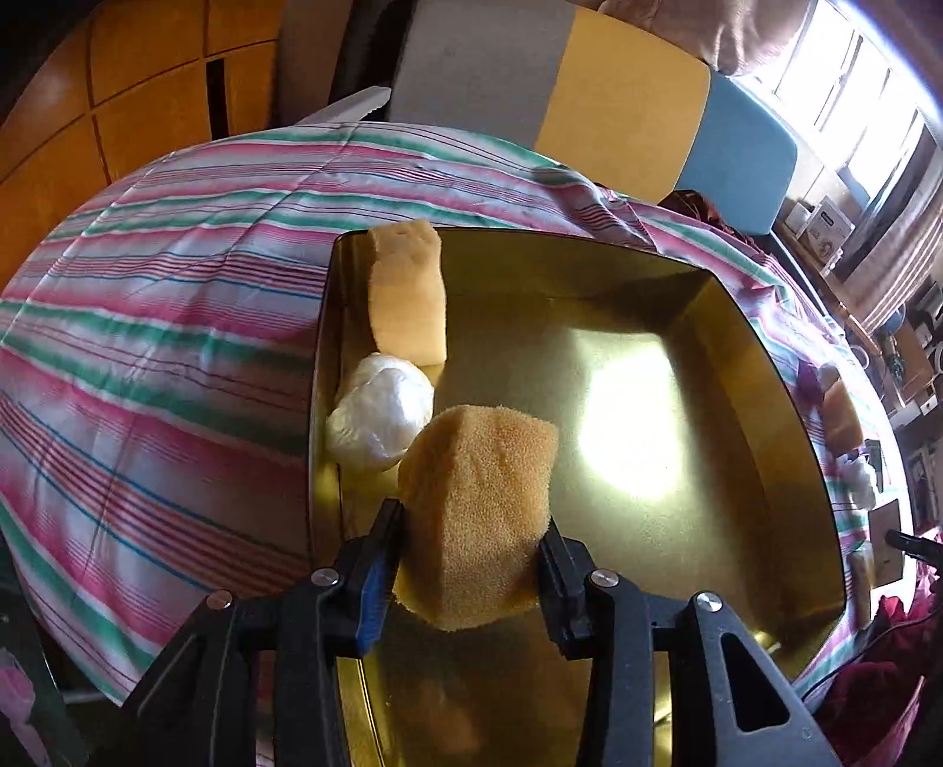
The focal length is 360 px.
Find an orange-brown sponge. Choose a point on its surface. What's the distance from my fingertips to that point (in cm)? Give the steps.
Where the fingertips would meet: at (462, 506), depth ≈ 13.1 cm
Orange-brown sponge: at (481, 508), depth ≈ 9.6 cm
Forward = object depth - fingertip depth = 9.6 - 13.1 = -3.5 cm
Right of the fingertips ≈ 0.5 cm
Down from the fingertips ≈ -0.9 cm
Distance = √(forward² + right² + down²) = √((-3.5)² + 0.5² + (-0.9)²) = 3.6 cm
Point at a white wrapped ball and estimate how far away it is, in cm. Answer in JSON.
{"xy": [381, 413], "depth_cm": 12.8}
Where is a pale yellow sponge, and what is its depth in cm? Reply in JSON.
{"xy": [407, 295], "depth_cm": 14.3}
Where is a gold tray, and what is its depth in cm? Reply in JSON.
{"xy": [737, 331], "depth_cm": 20.7}
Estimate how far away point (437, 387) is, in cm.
18.8
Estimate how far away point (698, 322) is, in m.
0.243
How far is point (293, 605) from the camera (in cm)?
6.5
